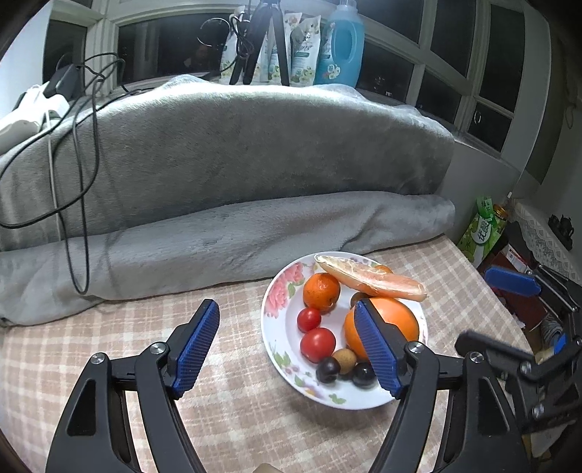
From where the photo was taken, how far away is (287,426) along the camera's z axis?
148mm

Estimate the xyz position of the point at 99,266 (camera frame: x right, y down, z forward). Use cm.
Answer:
(-20.4, 3.1, 17.5)

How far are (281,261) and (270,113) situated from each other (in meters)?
0.17

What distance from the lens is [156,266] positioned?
204 mm

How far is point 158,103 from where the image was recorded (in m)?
0.15

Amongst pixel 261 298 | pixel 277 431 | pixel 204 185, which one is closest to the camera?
pixel 277 431

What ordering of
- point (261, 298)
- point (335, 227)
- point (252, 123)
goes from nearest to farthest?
1. point (252, 123)
2. point (261, 298)
3. point (335, 227)

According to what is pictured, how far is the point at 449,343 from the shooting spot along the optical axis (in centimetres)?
22.0

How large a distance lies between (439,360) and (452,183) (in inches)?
19.15

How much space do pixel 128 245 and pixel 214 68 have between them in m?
0.89

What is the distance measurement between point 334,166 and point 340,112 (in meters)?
0.07

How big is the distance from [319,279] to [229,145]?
0.532 ft

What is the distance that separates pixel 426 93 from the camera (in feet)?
3.44

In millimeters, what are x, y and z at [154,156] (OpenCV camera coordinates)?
(-132, -78, 182)

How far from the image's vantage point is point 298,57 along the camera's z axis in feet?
1.57

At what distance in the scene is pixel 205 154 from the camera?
0.669ft

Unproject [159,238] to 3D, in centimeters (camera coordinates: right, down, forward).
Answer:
(-13.5, 0.1, 20.6)

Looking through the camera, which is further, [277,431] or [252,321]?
[252,321]

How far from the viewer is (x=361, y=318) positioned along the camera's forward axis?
0.11 m

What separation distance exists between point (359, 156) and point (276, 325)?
8.98 inches

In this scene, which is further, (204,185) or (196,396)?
(204,185)

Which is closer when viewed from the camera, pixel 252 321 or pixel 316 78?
pixel 252 321

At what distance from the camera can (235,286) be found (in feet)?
0.84
